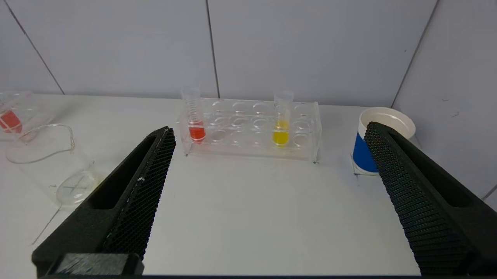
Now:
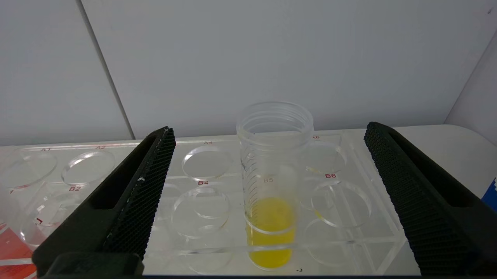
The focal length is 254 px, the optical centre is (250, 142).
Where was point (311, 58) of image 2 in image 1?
[314, 66]
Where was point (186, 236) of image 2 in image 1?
[249, 137]
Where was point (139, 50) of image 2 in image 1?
[231, 58]
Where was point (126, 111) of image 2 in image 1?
[219, 85]
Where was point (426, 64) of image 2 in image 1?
[376, 73]
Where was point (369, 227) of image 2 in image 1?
[324, 144]
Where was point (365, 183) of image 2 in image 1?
[330, 128]
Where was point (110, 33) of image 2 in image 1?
[220, 50]
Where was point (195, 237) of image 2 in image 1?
[253, 137]
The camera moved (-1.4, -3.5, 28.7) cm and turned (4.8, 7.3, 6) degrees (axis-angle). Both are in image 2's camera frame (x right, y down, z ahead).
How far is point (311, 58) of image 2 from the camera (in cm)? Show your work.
In image 1: (314, 66)
Lens distortion: small
With the camera's turn undone = (314, 66) rotated by (-4.8, -7.3, -6) degrees = (273, 86)
Disparity in x = 273 - 311 = -38 px
Pixels from centre = 273 - 250 = 23 px
Depth = (focal length · move right - pixels from centre · move ahead) / disparity = (254 · (-1.4) - 23 · 28.7) / (-38) = (-355.6 - 660.1) / (-38) = -1015.7 / (-38) = 26.7 cm
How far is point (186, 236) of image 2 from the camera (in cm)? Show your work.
In image 1: (249, 137)
Lens distortion: small
With the camera's turn undone = (249, 137) rotated by (-4.8, -7.3, -6) degrees = (217, 160)
Disparity in y = 160 - 236 = -76 px
Pixels from centre = 160 - 142 = 18 px
Depth = (focal length · move down - pixels from centre · move ahead) / disparity = (254 · (-3.5) - 18 · 28.7) / (-76) = (-889 - 516.6) / (-76) = -1405.6 / (-76) = 18.5 cm
